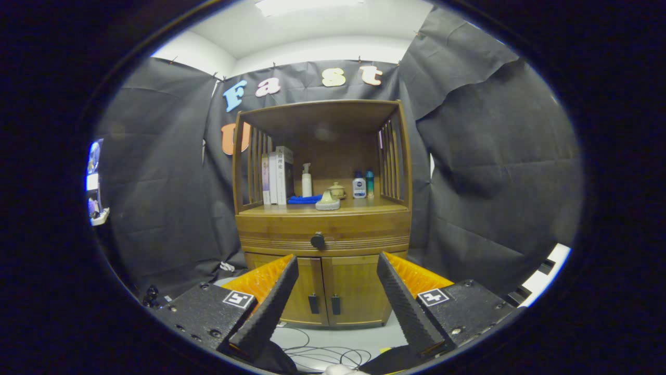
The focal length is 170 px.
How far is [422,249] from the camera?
104.1cm

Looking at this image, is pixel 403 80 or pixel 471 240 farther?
pixel 403 80

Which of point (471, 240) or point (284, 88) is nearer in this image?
point (471, 240)

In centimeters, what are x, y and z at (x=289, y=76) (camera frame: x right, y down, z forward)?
(-42.2, -114.2, 108.5)

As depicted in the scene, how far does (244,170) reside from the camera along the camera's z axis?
1016mm

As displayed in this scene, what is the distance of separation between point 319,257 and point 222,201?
0.995 m

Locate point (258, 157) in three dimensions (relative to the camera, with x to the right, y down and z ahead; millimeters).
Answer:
(-336, -157, 641)

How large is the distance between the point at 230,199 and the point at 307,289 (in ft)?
3.140

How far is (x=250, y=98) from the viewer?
1.041 m

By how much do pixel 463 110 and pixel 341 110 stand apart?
0.650m

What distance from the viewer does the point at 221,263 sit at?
1021mm

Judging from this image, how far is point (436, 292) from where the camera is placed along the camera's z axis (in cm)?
6.3

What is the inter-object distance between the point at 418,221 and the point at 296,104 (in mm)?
1067

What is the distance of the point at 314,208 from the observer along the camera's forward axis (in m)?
0.547

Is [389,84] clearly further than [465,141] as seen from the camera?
Yes

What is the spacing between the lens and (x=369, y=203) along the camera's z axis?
2.036ft

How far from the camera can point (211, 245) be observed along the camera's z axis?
100.7cm

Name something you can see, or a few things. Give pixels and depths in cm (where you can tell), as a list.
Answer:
- countertop (364,207)
- white spray bottle (306,179): 76.5 cm
- small lidded pot (337,190): 73.4 cm
- round dark knob (318,240): 42.9 cm
